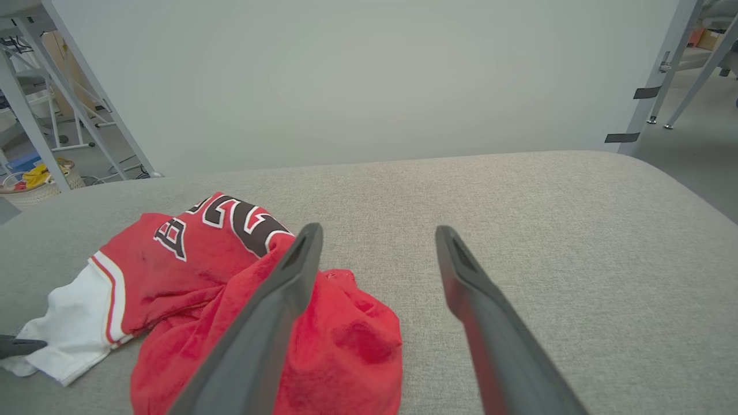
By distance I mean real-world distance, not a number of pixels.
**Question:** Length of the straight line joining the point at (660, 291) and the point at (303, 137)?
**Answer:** 643 mm

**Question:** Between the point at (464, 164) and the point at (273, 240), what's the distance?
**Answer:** 330 mm

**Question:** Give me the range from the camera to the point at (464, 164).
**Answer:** 422 mm

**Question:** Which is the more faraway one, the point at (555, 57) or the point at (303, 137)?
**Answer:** the point at (303, 137)

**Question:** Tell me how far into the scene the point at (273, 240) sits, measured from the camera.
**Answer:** 176 mm

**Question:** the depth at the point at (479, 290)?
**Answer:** 77 mm

